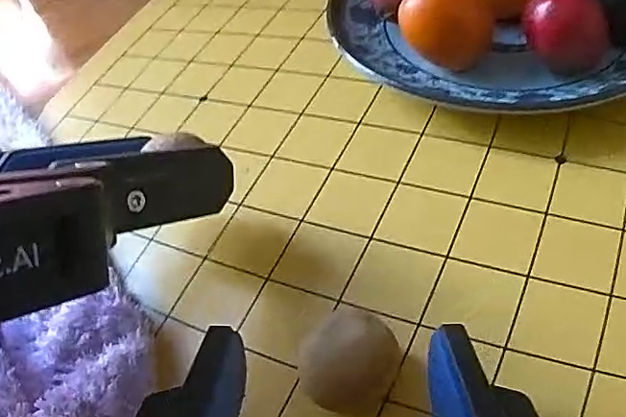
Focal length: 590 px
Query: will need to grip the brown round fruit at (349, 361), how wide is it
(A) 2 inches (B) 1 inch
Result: B
